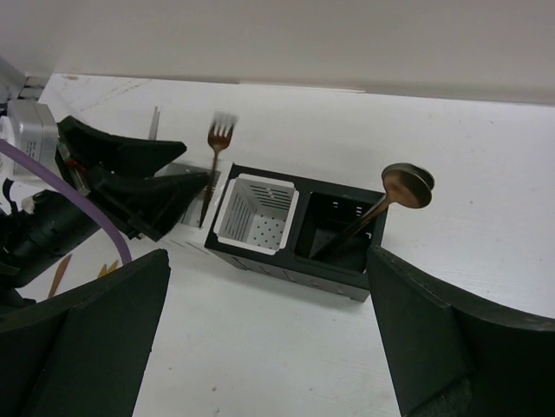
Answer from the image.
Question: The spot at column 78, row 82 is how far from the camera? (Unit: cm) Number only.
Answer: 70

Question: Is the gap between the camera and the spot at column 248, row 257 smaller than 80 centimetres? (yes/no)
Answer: yes

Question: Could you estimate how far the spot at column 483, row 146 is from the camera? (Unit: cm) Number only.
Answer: 50

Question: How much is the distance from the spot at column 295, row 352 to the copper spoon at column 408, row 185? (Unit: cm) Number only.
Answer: 27

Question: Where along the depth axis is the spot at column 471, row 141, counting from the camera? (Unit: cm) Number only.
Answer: 51

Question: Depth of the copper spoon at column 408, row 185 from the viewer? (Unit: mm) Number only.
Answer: 314

